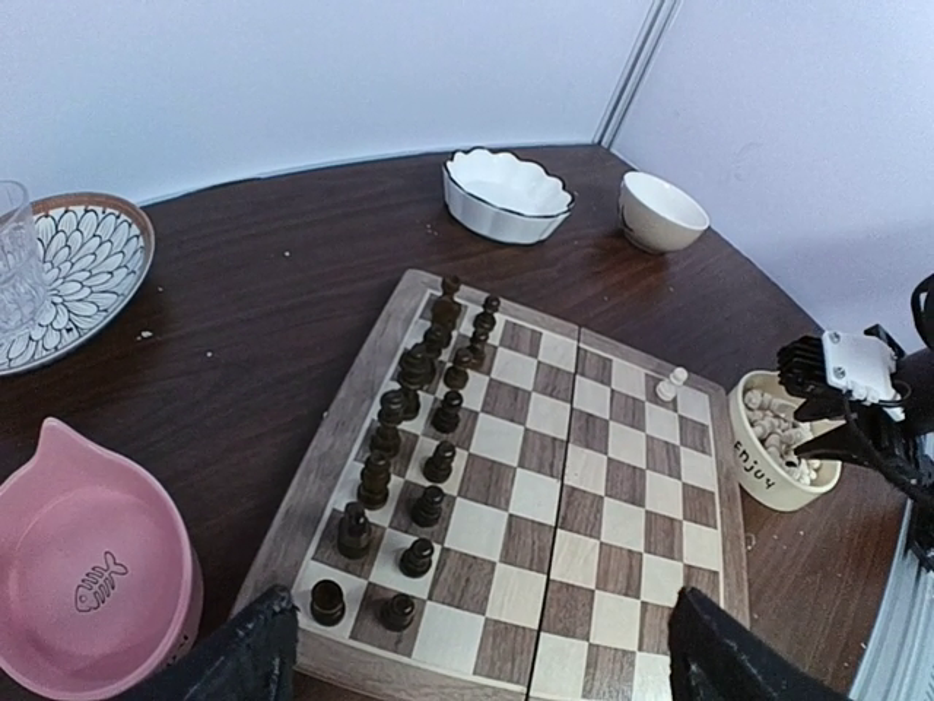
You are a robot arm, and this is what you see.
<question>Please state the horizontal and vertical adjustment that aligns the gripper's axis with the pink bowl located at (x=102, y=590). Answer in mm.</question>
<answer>192 millimeters left, 90 millimeters down</answer>
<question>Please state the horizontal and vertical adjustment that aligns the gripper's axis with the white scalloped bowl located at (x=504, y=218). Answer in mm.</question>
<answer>16 millimeters right, 28 millimeters up</answer>
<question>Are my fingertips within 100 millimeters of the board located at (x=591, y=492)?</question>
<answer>no</answer>
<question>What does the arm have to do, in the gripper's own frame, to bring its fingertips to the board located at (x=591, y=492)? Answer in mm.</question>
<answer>64 millimeters right, 101 millimeters down, 166 millimeters forward</answer>
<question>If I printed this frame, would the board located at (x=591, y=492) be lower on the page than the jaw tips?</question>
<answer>no</answer>
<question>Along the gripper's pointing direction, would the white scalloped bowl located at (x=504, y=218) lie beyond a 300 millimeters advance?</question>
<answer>yes</answer>
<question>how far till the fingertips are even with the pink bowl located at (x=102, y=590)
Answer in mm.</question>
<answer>52 millimeters</answer>
